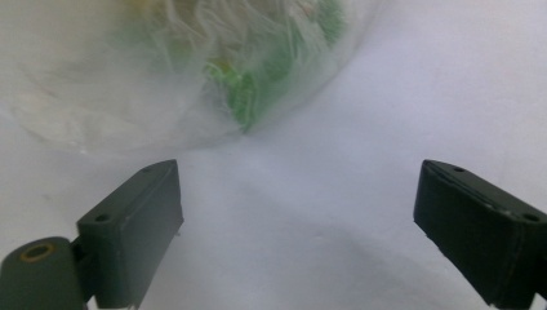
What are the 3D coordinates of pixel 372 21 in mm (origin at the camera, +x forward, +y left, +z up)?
(208, -74, 100)

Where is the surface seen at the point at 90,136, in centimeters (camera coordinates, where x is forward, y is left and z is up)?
(16.4, 10.7, 1.1)

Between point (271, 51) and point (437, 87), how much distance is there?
10.8 centimetres

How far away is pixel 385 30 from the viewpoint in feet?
0.671

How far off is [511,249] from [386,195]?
0.255 ft

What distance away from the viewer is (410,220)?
0.434 feet

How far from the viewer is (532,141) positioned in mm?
156

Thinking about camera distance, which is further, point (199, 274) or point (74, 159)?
point (74, 159)

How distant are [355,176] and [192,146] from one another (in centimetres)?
9.0

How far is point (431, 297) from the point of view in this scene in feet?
0.377

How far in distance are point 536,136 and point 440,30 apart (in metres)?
0.096

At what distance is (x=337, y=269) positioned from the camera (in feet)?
0.400

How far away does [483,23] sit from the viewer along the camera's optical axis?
20.6 cm

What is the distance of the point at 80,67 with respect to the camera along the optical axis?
192 millimetres

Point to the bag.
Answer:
[194, 71]

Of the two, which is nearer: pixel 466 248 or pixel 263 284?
pixel 466 248

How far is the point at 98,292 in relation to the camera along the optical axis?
6.2 cm
